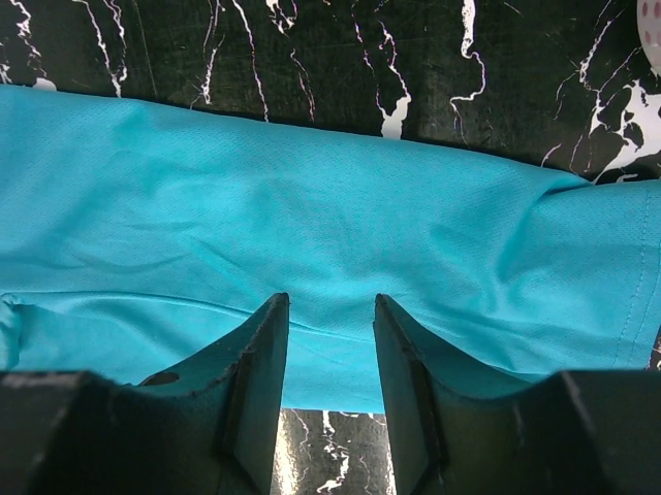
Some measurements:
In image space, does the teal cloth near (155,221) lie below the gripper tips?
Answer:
no
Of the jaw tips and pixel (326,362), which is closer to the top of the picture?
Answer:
the jaw tips
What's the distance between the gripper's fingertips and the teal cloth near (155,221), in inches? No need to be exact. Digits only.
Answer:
5
